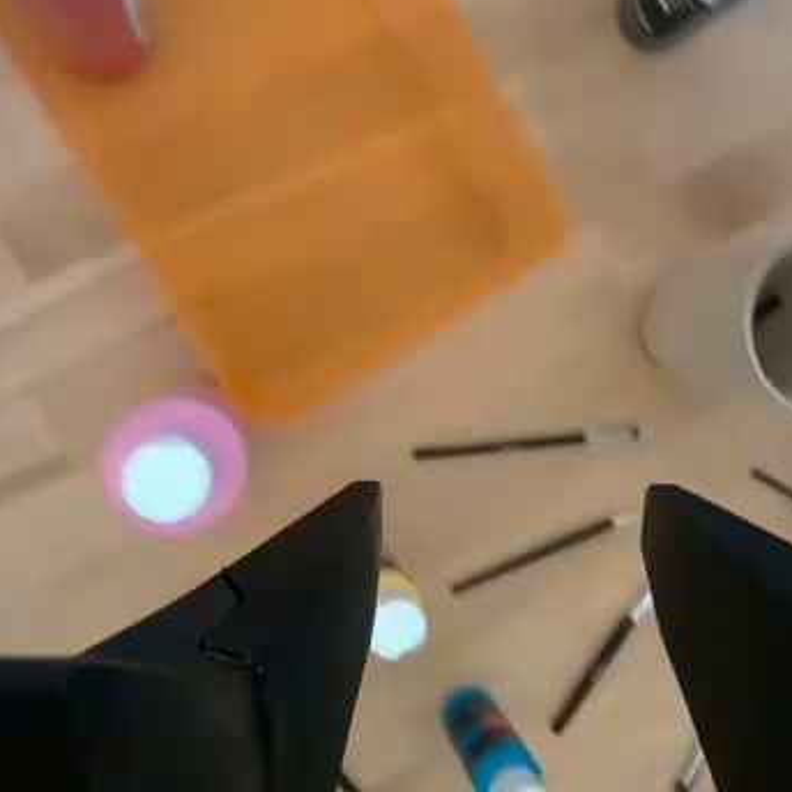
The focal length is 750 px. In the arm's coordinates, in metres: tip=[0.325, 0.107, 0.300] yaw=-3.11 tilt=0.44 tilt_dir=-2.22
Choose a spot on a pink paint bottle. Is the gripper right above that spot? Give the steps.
Pink paint bottle: at (171, 468)
Where the gripper would land: (303, 414)
Error right in the picture ≈ -0.057 m
Error up in the picture ≈ -0.009 m
Picture right, in the arm's axes = (cos(yaw), sin(yaw)) = (cos(-3.11), sin(-3.11)) = (-1.000, -0.032)
Picture up, in the arm's axes = (-sin(yaw), cos(yaw)) = (0.032, -1.000)
Move = error right × picture right + error up × picture up = -0.057 × (-1.000, -0.032) + (-0.009) × (0.032, -1.000) = (0.057, 0.011) m
New position = tip + move = (0.325, 0.107) + (0.057, 0.011) = (0.382, 0.118) m
Distance to move = √(0.057² + 0.011²) = 0.058 m
Lined up (within 0.02 m)? 0.058 ≥ 0.02, so no
